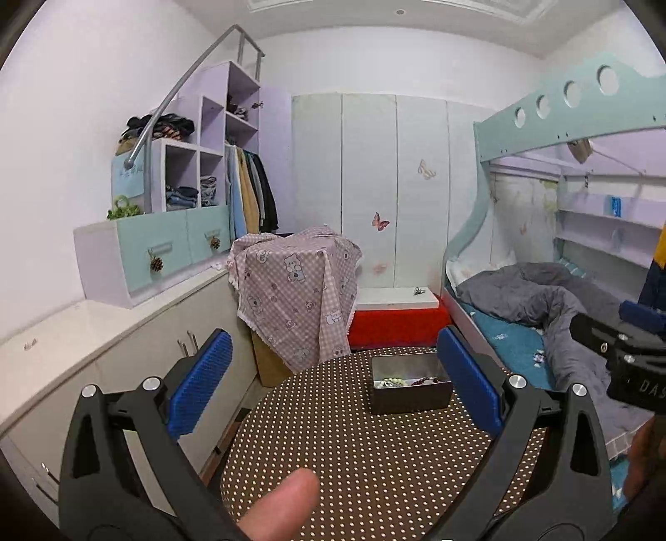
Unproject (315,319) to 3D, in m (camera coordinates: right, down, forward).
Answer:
(-0.087, 0.287, 1.173)

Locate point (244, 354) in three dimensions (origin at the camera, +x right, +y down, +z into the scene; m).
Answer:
(-0.476, 0.510, 1.230)

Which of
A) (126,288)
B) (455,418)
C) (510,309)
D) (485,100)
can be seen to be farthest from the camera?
(485,100)

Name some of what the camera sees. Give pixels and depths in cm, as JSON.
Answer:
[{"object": "brown white-dotted cloth", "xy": [366, 454], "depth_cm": 29.7}, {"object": "grey metal tin", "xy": [410, 389], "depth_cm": 35.9}]

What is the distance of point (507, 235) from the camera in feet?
5.553

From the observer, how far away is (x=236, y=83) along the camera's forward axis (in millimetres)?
1361

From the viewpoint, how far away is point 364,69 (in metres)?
1.545

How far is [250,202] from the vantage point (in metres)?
1.375

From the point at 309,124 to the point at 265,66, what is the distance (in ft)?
2.235

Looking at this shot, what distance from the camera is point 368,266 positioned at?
1.878 metres

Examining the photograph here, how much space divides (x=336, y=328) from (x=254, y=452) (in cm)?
83.5

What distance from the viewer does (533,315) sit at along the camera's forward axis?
3.295 ft

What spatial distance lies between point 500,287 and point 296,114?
1.820 m

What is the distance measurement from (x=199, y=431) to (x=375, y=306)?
1256 mm

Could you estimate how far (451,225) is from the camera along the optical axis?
5.734 ft

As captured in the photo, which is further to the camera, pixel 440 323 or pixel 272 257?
pixel 440 323

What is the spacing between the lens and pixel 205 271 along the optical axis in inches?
41.28

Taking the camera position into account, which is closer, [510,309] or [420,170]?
[510,309]
